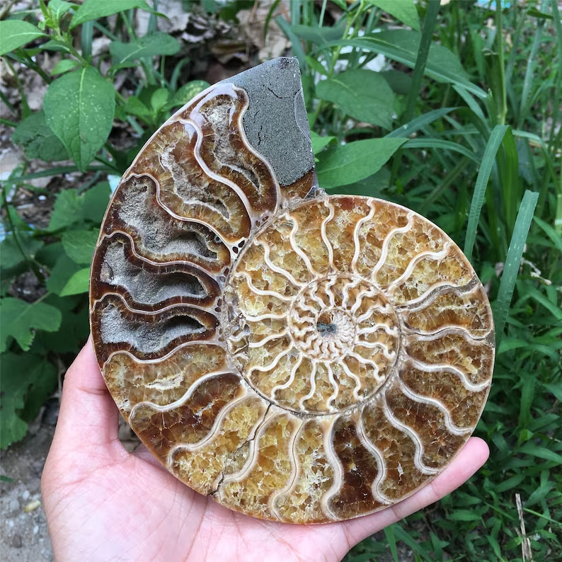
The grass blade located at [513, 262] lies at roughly 41.1 centimeters from the camera.
